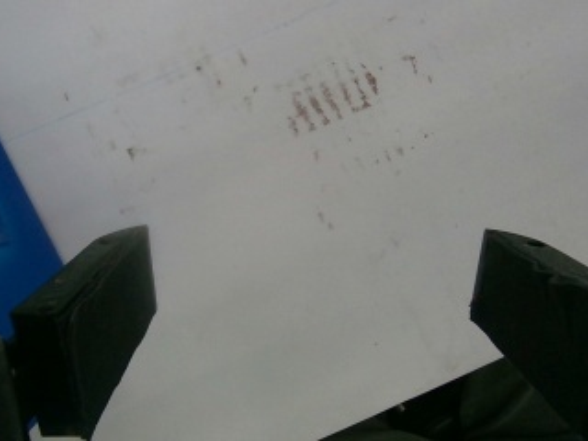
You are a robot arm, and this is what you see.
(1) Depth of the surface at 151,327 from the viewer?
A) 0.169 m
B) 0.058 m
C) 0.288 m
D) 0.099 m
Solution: C) 0.288 m
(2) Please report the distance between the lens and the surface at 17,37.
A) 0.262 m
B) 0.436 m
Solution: A) 0.262 m
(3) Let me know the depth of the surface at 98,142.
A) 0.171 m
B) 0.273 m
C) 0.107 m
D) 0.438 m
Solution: B) 0.273 m
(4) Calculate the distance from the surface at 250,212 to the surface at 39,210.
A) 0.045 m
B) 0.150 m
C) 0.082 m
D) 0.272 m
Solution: B) 0.150 m
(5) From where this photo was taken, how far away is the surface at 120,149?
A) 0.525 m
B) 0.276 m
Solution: B) 0.276 m
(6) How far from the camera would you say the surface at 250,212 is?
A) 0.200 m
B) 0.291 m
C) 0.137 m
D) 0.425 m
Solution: B) 0.291 m
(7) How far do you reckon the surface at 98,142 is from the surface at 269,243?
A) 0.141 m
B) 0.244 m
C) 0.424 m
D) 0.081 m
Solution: A) 0.141 m
